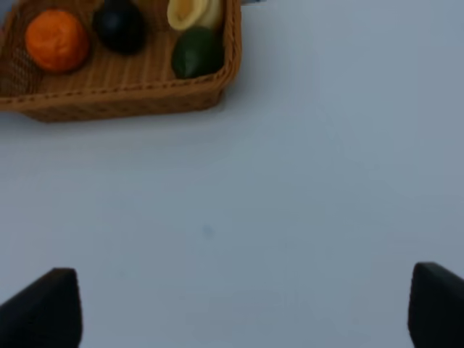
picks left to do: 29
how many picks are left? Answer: 29 picks
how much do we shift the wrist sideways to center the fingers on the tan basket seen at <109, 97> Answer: 0.130 m left
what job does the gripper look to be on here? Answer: Probably picking produce from the basket or putting it in, though nothing is in the gripper yet.
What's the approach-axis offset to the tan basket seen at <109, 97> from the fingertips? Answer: 0.355 m
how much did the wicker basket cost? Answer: Can't tell from the photo, there's no price shown.
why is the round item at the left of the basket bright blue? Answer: It isn't blue, the round item at the left of the basket is orange.
